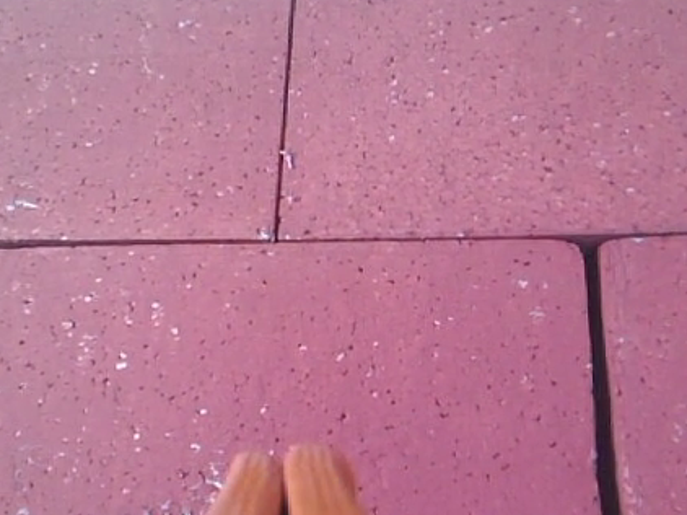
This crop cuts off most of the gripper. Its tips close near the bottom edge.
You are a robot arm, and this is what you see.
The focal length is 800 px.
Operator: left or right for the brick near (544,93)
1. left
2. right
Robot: 2. right
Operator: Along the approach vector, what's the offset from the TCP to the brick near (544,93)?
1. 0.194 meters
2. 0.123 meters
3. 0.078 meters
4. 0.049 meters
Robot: 1. 0.194 meters
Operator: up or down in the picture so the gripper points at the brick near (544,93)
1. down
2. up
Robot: 2. up
